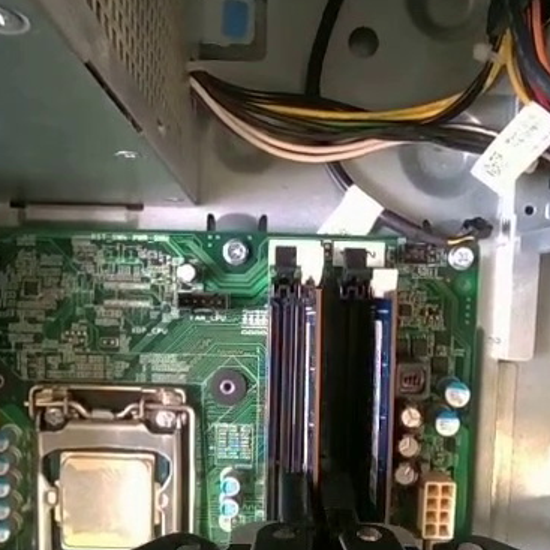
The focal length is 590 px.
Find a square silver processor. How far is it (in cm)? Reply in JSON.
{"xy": [107, 487], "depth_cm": 19.0}
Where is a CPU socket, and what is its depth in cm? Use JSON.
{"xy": [116, 445], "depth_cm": 18.9}
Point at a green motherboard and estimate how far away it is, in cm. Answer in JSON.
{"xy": [26, 402], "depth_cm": 19.1}
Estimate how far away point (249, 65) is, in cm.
19.3
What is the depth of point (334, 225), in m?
0.193
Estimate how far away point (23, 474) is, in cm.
18.9
